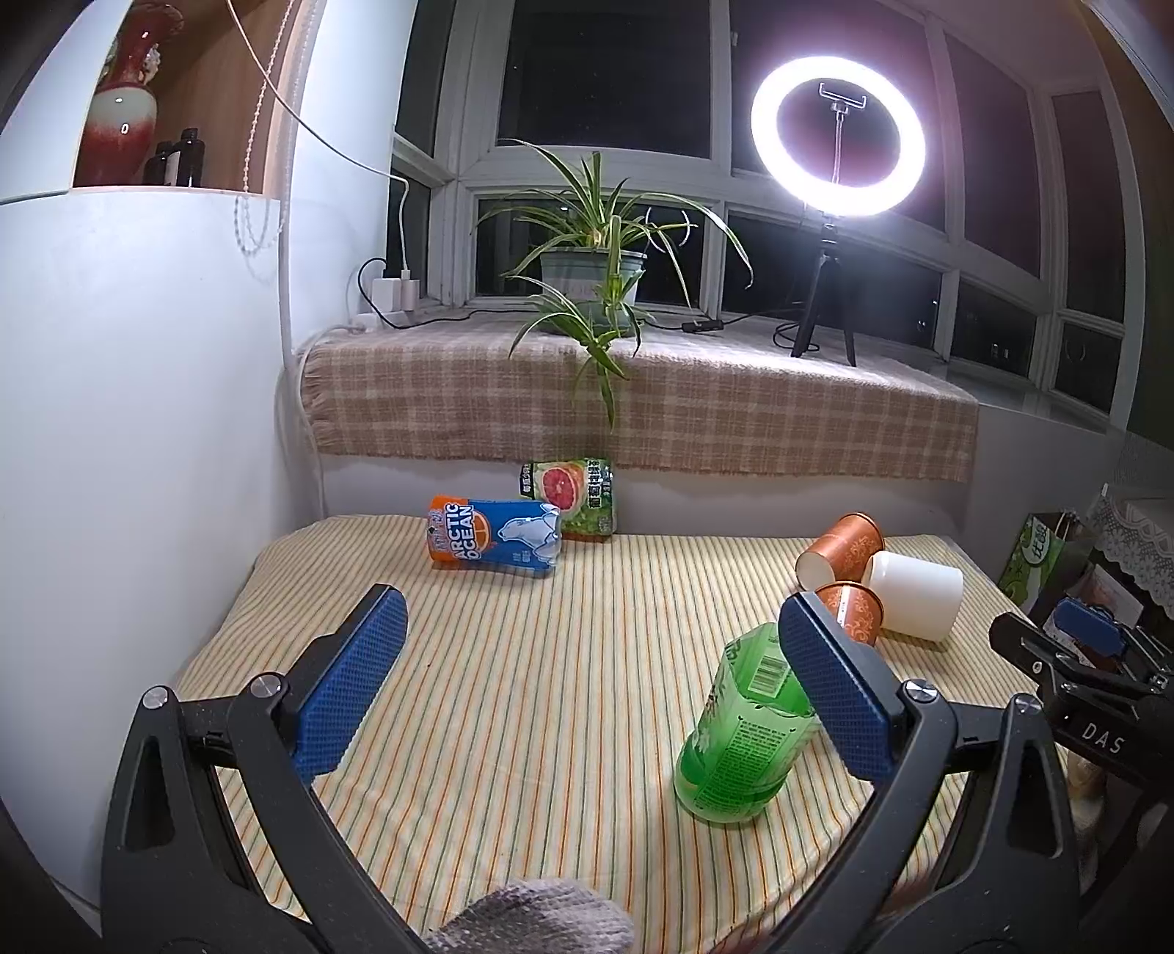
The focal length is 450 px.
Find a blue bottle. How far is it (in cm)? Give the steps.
Pixel: (496, 540)
Edge pixels: (426, 528), (560, 539)
Apparent size = √((560 - 426)² + (539 - 528)²) = 134 px
Real size ≈ 12.4 cm
Depth = focal length · real size / apparent size = 450 · 12.4 / 134 = 41.6 cm
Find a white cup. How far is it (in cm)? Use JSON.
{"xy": [918, 595], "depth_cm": 30.6}
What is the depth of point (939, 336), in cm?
116.3
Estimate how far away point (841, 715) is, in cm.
7.0
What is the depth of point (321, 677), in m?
0.067
